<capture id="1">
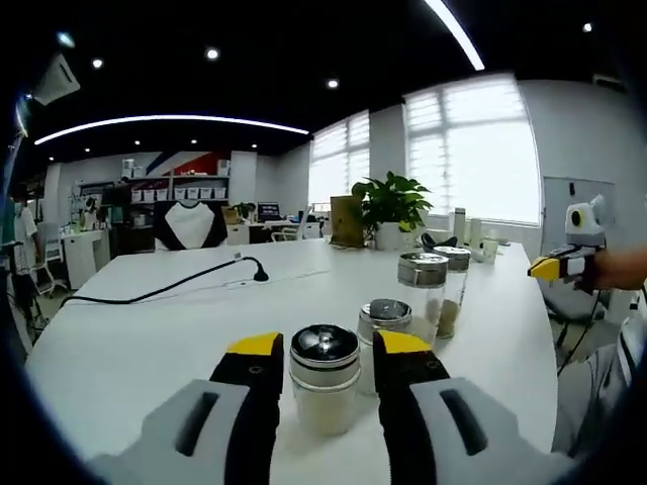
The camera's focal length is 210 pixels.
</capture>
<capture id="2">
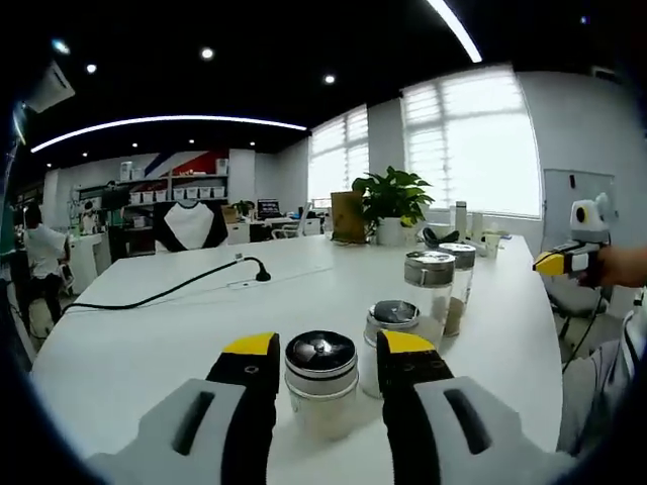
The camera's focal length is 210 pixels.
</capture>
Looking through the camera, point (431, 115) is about 2.12 meters away.
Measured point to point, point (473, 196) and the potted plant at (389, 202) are 1.68 meters apart.
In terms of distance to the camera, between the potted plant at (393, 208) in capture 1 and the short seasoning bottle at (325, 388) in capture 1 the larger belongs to the potted plant.
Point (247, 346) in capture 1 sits 0.09 meters from the camera.
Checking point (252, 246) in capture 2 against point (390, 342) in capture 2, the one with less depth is point (390, 342) in capture 2.
